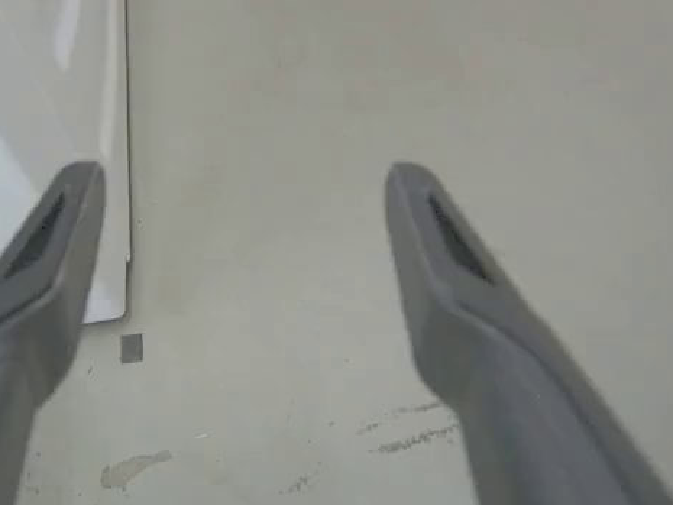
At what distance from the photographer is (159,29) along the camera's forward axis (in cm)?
66.3

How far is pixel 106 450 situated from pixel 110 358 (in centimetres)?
6.7

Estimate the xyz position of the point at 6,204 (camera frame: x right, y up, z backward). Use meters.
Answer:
(-0.173, 0.025, -0.359)

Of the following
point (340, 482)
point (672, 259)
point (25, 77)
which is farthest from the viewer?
point (672, 259)

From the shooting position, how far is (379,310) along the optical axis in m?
0.533

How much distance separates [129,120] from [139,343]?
0.697ft

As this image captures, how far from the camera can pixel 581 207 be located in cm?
57.4

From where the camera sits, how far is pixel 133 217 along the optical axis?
0.573 metres

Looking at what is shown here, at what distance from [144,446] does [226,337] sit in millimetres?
94

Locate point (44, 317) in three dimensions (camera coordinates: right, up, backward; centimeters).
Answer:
(-3.7, -0.8, -8.9)

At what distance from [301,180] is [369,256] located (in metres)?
0.087

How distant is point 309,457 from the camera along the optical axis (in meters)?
0.483

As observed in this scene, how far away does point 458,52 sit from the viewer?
25.37 inches

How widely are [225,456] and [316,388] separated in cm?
7.7

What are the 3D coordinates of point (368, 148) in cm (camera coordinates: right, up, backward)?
(2.6, 8.8, -59.9)

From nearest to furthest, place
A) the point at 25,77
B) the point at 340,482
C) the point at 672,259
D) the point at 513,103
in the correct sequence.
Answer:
the point at 25,77 → the point at 340,482 → the point at 672,259 → the point at 513,103

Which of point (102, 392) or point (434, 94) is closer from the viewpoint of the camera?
point (102, 392)

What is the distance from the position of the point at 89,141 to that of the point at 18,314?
0.402 meters

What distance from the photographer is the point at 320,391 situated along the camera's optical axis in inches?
19.90

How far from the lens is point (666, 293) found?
0.539 metres

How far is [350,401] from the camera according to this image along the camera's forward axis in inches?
19.74

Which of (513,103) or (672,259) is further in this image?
(513,103)
